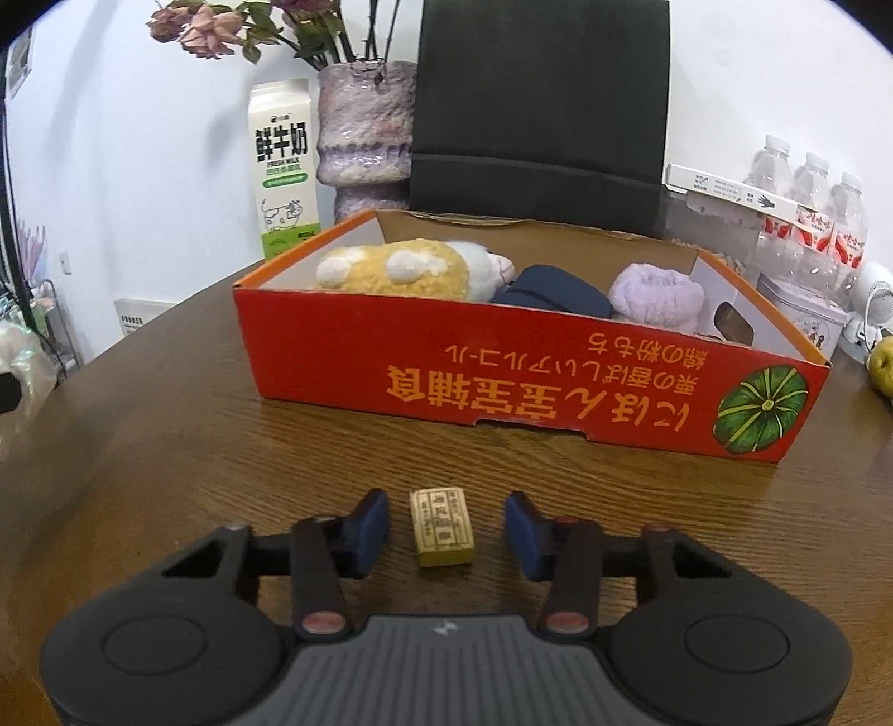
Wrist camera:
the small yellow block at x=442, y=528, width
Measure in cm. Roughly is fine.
About 2 cm.
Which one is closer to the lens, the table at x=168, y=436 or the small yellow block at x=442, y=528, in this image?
The small yellow block.
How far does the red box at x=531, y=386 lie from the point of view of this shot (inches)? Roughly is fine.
About 8 in.
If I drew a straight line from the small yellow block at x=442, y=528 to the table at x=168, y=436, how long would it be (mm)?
About 174 mm.
